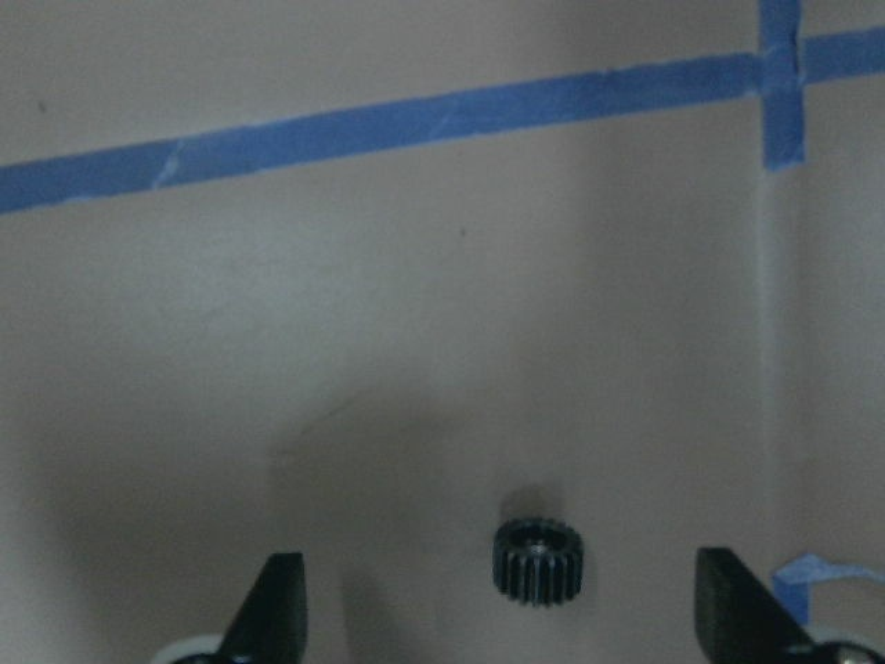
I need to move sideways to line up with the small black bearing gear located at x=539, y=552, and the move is 1.0 cm to the right.
